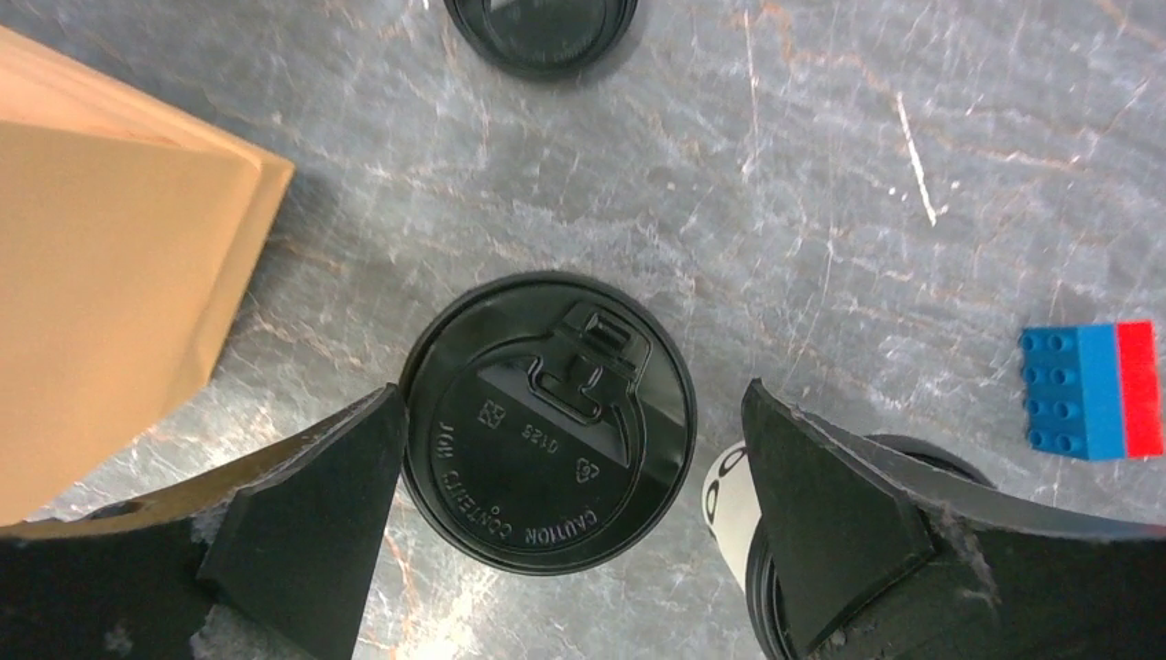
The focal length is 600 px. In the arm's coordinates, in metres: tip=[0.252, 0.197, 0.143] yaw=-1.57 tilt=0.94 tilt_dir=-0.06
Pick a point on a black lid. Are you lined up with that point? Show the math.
Black lid: pixel (547, 384)
Where the gripper would land, going straight down: (570, 396)
Error right in the image ≈ -0.006 m
Error up in the image ≈ 0.003 m
Image right, in the arm's axes = (cos(yaw), sin(yaw)) = (cos(-1.57), sin(-1.57)) = (0.001, -1.000)
Image up, in the arm's axes = (-sin(yaw), cos(yaw)) = (1.000, 0.001)
Move = error right · image right + error up · image up = -0.006 · (0.001, -1.000) + 0.003 · (1.000, 0.001) = (0.003, 0.006) m
Goal = tip + move = (0.252, 0.197) + (0.003, 0.006) = (0.255, 0.203) m
Distance to move = √(0.003² + 0.006²) = 0.007 m
Lined up (within 0.02 m)? 0.007 < 0.02, so yes
